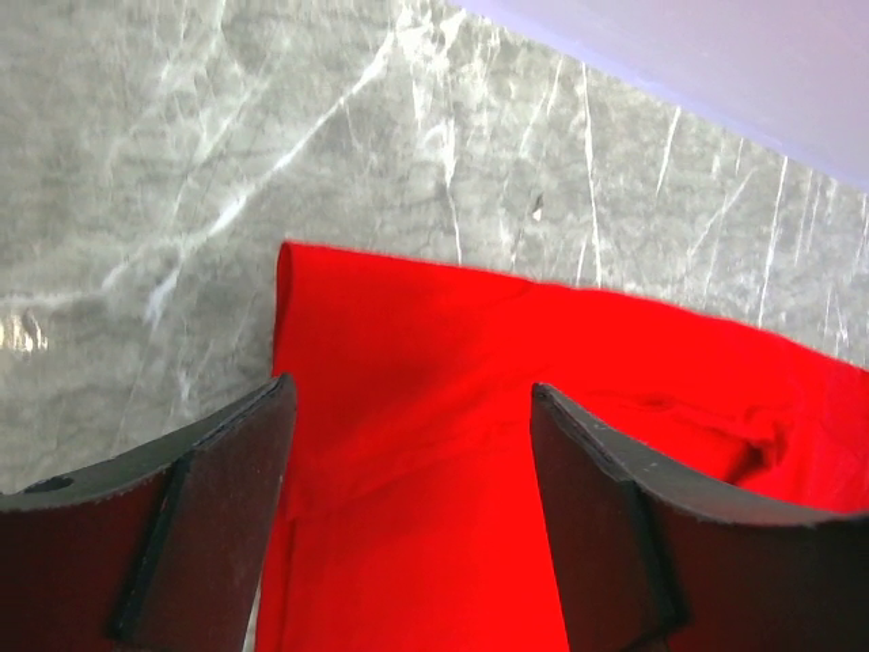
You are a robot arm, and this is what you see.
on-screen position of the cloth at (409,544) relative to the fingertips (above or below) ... below
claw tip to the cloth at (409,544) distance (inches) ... 4.8
